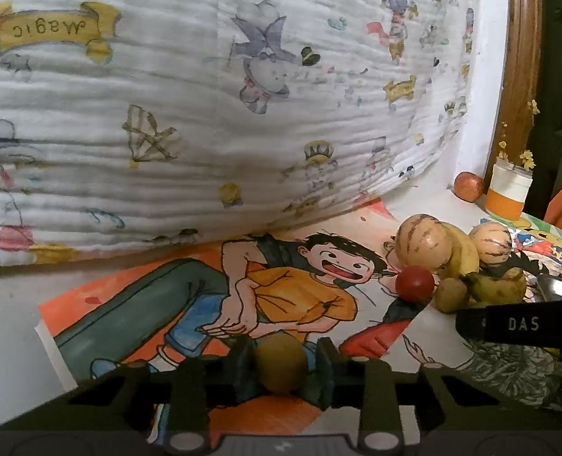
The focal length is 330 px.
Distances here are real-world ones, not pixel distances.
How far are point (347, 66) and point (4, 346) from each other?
0.299 meters

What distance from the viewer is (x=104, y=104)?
0.136 m

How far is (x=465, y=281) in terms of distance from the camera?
0.729 ft

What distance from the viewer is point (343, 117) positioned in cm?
25.4

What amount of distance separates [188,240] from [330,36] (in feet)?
0.576

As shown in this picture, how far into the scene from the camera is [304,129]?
22.6 centimetres

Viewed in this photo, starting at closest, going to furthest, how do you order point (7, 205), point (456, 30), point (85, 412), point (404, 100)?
point (85, 412), point (7, 205), point (404, 100), point (456, 30)

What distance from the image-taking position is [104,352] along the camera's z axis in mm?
143

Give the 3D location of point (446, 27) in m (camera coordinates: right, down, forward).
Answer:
(0.229, -0.292, 0.365)

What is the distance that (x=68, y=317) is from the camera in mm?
154

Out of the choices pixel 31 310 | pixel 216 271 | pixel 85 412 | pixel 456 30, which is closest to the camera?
pixel 85 412

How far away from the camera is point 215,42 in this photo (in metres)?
0.159

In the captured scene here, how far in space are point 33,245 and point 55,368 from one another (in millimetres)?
64

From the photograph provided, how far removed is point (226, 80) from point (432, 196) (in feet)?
1.576

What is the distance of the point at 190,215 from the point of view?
0.196 meters

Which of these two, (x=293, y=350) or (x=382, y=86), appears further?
(x=382, y=86)

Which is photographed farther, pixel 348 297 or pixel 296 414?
pixel 348 297

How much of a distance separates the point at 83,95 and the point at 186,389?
0.135 metres

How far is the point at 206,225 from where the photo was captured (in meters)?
0.210

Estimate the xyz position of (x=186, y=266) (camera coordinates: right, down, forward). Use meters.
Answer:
(-0.065, 0.026, 0.221)

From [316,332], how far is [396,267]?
130mm

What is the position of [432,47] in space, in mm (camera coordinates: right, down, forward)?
(177, -220, 323)
